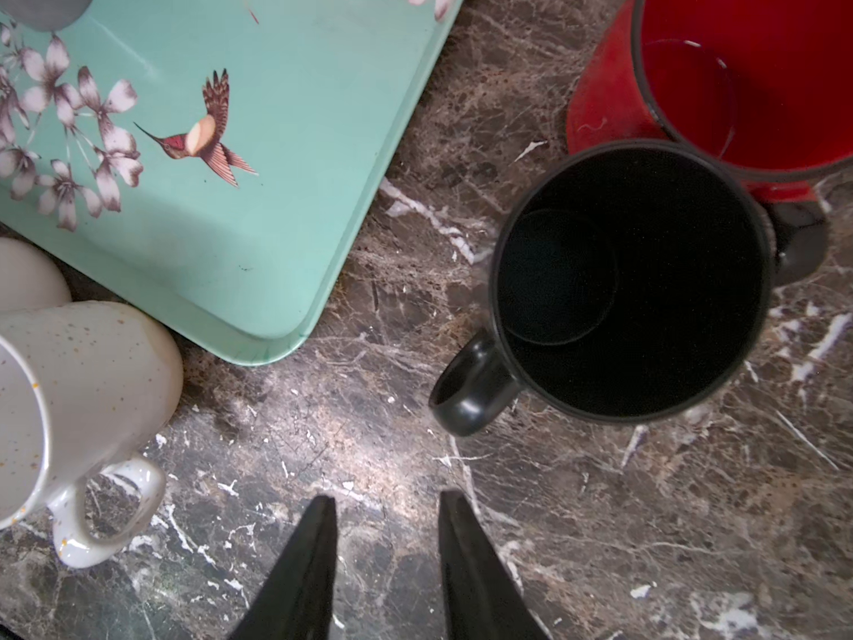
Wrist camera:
> How far are the gripper fingertips from the black mug near 631,303? Use meters. A rough figure will do. Leave out the unit.
0.15
> Does the green tray near 220,256 lie closer than 0.3 metres to the tips of the claw?
yes
> Report fingertip-to-red mug near 767,63 range. Use meters. A rough figure will do. Leave out the unit.
0.23
